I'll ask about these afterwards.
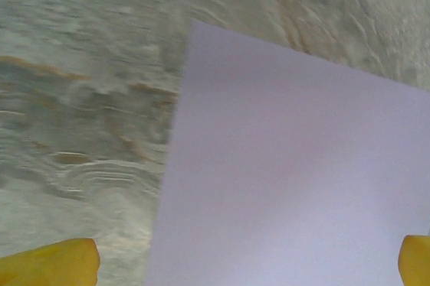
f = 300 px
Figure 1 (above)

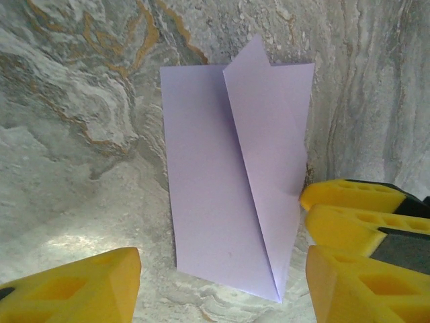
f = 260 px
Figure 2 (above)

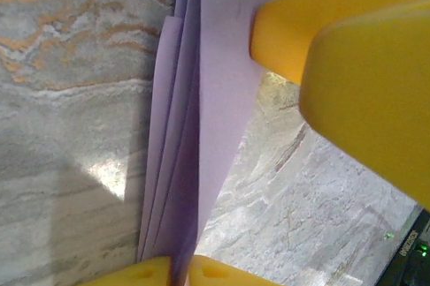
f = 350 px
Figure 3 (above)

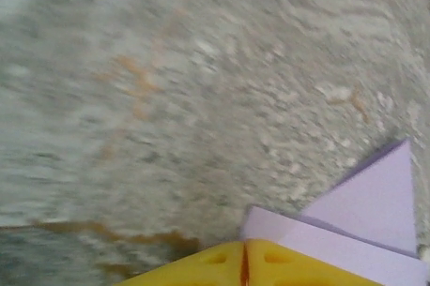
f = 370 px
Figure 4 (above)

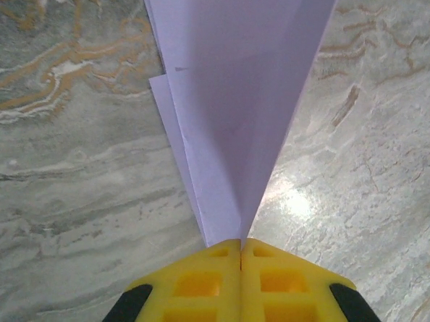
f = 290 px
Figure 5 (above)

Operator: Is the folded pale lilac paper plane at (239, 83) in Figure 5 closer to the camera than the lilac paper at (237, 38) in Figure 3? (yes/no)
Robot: No.
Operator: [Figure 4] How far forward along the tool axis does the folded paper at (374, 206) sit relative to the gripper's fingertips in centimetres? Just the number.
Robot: 3.2
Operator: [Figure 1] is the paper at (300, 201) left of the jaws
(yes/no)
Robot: No.
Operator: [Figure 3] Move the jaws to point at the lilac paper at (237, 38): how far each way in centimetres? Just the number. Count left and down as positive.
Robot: (-1.6, -5.8)
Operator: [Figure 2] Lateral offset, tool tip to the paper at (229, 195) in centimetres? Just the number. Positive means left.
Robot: -0.4
